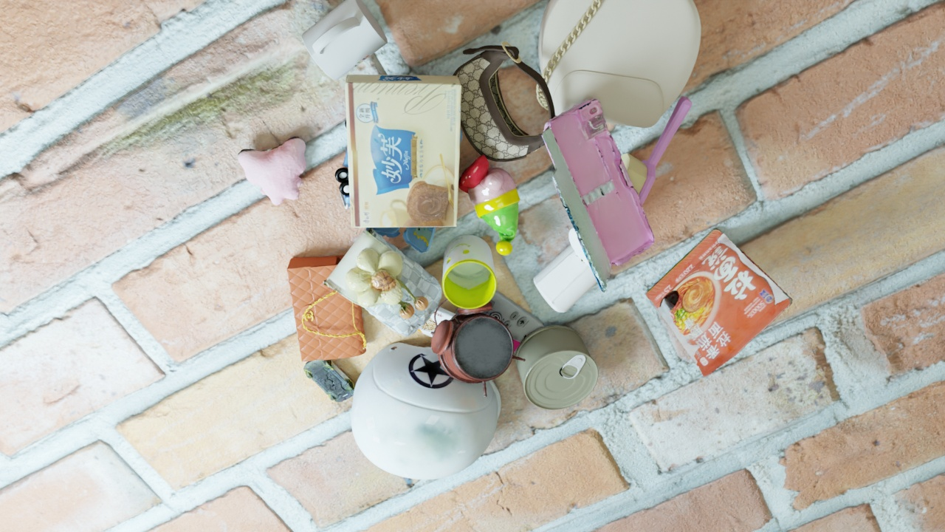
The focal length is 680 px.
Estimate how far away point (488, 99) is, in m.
0.915
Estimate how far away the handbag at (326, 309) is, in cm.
111.3
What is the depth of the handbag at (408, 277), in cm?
103.8
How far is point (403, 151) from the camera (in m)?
0.913
